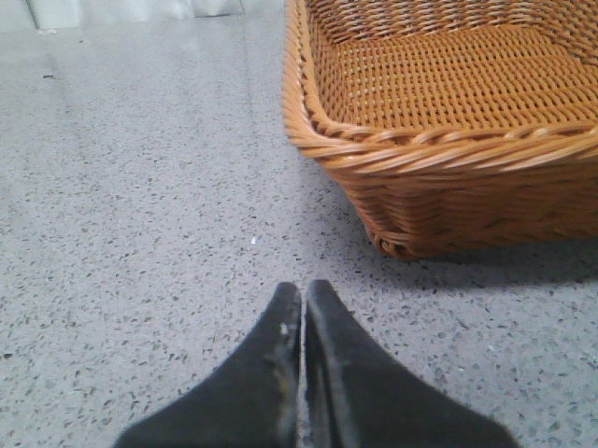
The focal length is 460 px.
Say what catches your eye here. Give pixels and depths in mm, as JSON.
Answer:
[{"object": "brown wicker basket", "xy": [448, 149], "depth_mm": 133}]

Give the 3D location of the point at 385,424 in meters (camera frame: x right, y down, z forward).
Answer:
(0.010, 0.026, 0.055)

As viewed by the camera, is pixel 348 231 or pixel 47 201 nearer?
pixel 348 231

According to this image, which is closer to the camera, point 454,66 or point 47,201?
point 47,201

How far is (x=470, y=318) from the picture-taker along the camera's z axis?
6.55 inches

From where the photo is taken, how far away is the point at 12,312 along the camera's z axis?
189 millimetres

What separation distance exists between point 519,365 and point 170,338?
0.12 m

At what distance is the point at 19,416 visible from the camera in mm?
150

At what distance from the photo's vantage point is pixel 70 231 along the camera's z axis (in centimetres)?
23.2

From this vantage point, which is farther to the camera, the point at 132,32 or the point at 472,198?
the point at 132,32

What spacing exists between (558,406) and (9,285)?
0.704ft

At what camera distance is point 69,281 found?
0.20m

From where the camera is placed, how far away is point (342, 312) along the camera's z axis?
93mm

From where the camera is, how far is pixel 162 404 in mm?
149

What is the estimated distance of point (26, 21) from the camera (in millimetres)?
618

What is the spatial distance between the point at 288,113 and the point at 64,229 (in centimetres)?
14.0

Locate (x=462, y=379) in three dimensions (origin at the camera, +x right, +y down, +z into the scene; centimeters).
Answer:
(5.2, 5.5, 14.7)

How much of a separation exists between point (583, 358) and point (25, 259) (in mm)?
230
